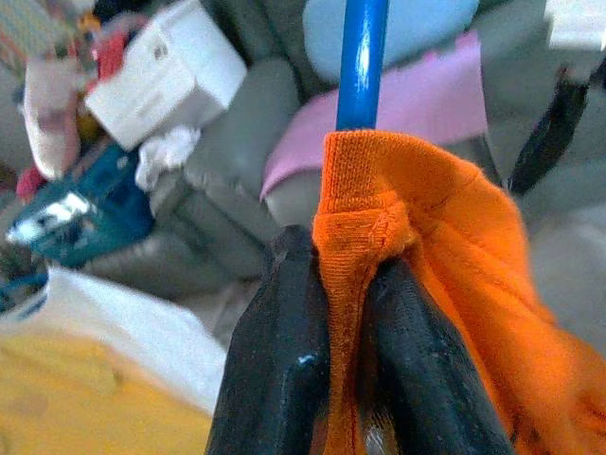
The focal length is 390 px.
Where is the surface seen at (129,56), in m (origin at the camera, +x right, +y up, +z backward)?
(-0.475, 0.463, -1.033)

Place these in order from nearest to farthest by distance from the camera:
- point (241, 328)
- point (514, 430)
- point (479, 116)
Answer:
point (241, 328) < point (514, 430) < point (479, 116)

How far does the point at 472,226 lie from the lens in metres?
0.101

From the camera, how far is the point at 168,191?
1.113 metres

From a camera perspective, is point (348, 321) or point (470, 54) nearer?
point (348, 321)

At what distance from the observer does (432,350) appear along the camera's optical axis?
60 mm

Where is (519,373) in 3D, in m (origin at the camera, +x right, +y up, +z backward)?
(0.055, -0.037, -0.096)

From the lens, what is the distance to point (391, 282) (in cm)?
6.9

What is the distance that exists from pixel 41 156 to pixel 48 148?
4.7 cm

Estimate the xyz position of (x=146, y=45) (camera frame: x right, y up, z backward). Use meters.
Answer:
(-0.420, 0.481, -1.011)

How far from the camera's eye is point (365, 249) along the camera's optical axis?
71 millimetres

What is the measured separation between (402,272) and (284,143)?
3.313 ft

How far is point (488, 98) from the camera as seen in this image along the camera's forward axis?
2.475 feet

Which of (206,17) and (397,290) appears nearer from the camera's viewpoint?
(397,290)

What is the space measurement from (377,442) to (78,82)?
4.830ft

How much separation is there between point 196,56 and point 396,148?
1.155m

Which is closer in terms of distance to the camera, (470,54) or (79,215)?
(470,54)

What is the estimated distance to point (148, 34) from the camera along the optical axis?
99.6 centimetres

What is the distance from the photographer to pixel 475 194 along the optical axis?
0.098 metres

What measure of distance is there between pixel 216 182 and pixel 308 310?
98.2 centimetres

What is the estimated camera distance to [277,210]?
3.302 feet

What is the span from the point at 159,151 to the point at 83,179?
253 millimetres

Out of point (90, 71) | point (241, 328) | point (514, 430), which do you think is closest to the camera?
point (241, 328)
